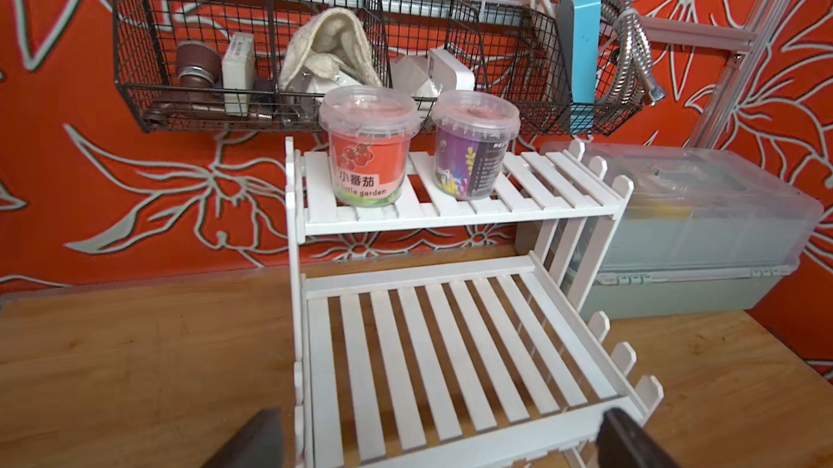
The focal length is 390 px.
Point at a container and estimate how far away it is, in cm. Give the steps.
Position in the image: (473, 117)
Edges: (436, 129), (502, 158)
Size in the image = sqrt((502 - 436)**2 + (158 - 129)**2) = 72 px
Actual size ~ 5.6 cm
Depth = focal length * actual size / size in the image = 390 * 5.6 / 72 = 30.3 cm
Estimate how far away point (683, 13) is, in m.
0.655
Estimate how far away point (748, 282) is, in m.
0.634
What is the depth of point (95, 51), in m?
0.439
